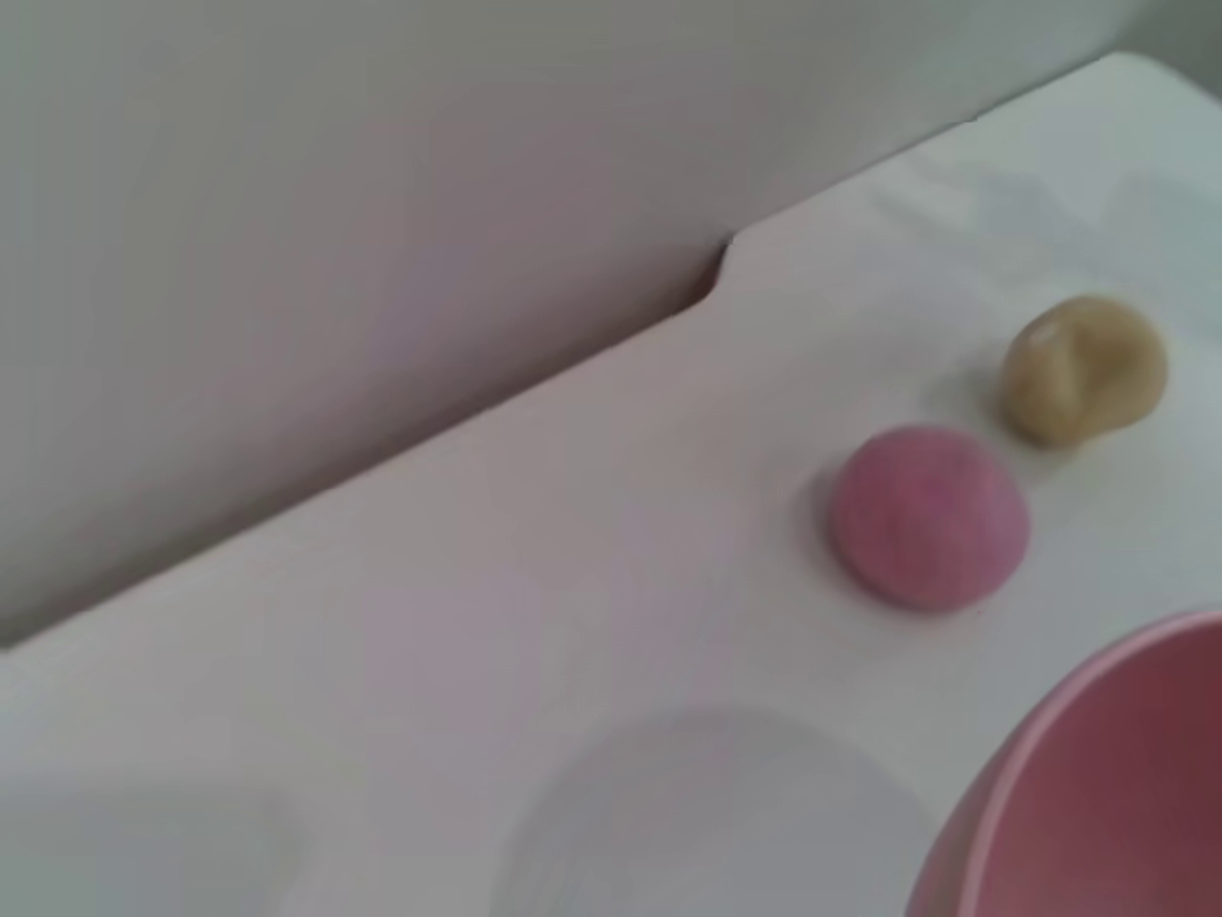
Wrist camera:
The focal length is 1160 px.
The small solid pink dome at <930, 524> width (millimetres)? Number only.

64

